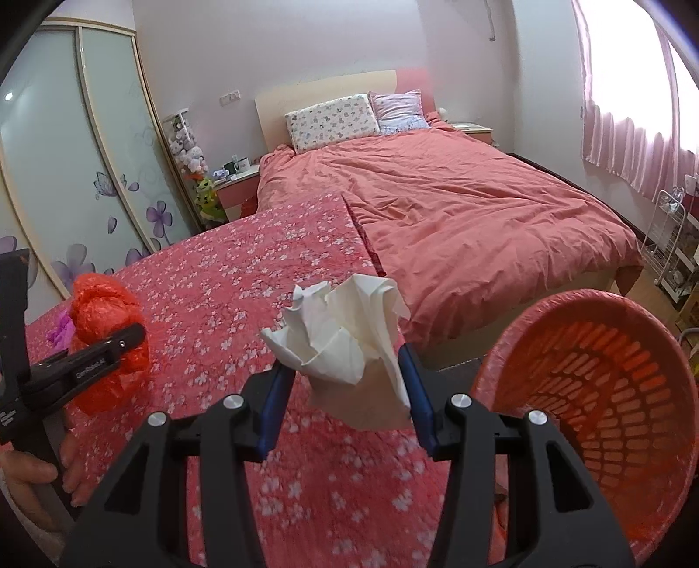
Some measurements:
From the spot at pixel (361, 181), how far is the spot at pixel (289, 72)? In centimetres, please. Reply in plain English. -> distance from the spot at pixel (361, 181) to the spot at pixel (289, 72) is roughly 145.5 cm
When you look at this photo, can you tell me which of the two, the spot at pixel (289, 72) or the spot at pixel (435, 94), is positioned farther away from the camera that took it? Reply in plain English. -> Of the spot at pixel (289, 72) and the spot at pixel (435, 94), the one with the larger depth is the spot at pixel (435, 94).
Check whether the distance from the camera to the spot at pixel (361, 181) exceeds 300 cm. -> no
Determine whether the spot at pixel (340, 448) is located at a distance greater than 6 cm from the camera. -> yes
